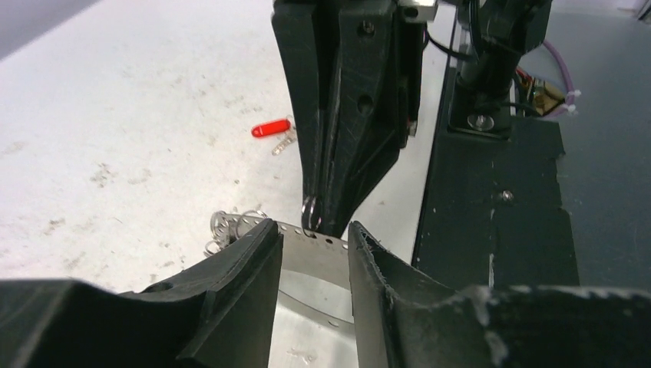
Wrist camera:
Gripper needs to go left or right to reach the red-tagged key?

Left

Distance from the jaw tips to the red-tagged key along the approach axis?

23.4cm

